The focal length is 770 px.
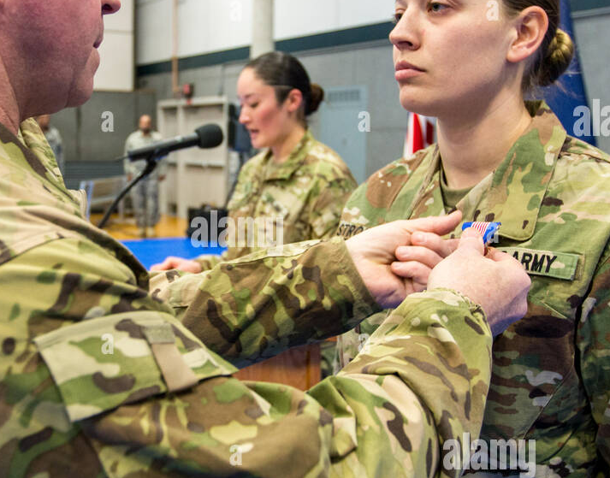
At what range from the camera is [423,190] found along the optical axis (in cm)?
164

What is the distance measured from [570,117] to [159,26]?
1137cm

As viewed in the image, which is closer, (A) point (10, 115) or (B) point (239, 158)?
(A) point (10, 115)

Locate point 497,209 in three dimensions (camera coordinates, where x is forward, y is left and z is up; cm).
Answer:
(142, -34, 5)

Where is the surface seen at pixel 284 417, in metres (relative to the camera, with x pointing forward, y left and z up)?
(0.68, 0.02, -0.16)

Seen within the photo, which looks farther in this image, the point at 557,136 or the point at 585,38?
the point at 585,38

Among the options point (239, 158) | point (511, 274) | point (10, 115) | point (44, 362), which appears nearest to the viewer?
point (44, 362)

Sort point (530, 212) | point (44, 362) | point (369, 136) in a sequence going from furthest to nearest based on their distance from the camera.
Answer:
point (369, 136) > point (530, 212) > point (44, 362)

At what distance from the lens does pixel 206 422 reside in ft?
2.13

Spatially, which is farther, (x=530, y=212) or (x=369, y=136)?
(x=369, y=136)

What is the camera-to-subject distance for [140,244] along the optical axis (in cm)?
727

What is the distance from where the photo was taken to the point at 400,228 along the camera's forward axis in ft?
4.25

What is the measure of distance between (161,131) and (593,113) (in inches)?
371

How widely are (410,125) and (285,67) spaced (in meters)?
0.97

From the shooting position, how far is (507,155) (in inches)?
58.3

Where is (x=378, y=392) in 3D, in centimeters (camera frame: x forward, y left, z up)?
(77, -7, -15)

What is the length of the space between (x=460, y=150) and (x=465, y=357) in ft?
2.61

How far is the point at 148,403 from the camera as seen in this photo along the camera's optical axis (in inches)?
25.0

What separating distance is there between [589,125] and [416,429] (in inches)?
186

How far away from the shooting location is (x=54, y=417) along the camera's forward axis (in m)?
0.60

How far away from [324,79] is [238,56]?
253 centimetres

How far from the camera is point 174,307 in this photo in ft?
4.47

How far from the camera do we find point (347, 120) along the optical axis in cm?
927
